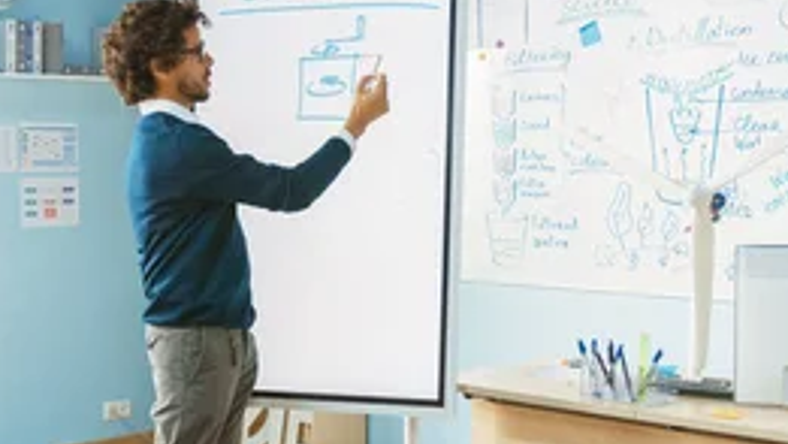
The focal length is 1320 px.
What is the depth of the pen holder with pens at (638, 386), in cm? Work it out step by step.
Opposite edges: (579, 386), (670, 395)
True span ≈ 22.1 cm
Span in the image = √((670 − 579)² + (395 − 386)²) = 91 px
Distance = focal length × true span ÷ span in the image = 1320 × 22.1 ÷ 91 = 320.6 cm
